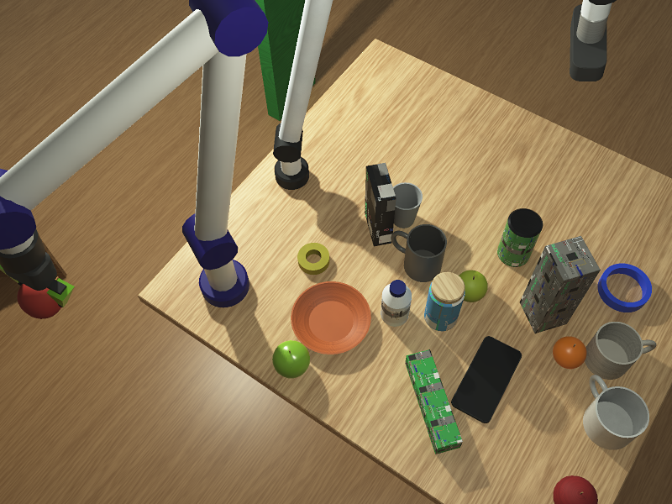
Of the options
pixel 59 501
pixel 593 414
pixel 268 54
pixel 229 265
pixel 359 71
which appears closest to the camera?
pixel 593 414

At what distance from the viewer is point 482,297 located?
1.374 m

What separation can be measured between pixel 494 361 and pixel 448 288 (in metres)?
0.179

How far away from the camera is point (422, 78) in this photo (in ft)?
5.574

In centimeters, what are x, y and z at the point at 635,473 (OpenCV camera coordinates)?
(89.1, 65.9, 212.2)

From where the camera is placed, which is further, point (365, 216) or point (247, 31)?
point (365, 216)

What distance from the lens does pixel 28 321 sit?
2.414 meters

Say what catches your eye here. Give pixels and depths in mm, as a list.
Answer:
- mug [422, 245]: 1442 mm
- plate [330, 317]: 1384 mm
- box [380, 203]: 1334 mm

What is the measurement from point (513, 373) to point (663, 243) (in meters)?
0.441

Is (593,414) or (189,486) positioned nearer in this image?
(593,414)

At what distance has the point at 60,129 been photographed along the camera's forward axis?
906mm

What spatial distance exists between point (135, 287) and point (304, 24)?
5.031 ft

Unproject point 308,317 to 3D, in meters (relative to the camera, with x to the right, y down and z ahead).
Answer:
(-0.053, 0.128, 1.384)

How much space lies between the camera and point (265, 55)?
2543 millimetres

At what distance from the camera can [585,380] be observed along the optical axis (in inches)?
51.76

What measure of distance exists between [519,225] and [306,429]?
1.141m

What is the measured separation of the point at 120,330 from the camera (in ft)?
7.842

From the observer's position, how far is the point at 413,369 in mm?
1290
